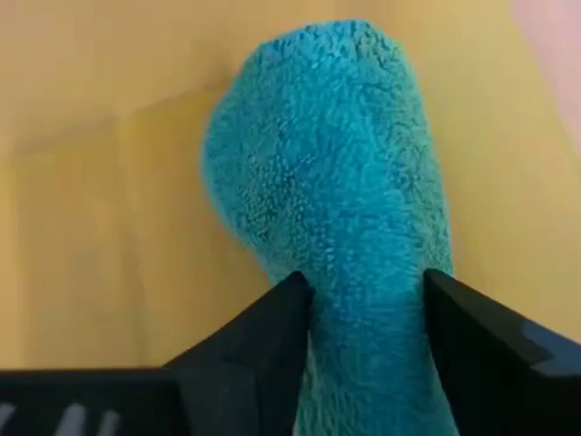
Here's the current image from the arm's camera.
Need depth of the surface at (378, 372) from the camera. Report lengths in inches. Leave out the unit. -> 3.7
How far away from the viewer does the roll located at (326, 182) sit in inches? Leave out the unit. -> 4.0
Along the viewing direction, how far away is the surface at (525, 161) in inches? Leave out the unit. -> 5.0
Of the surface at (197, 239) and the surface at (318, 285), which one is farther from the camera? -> surface at (197, 239)
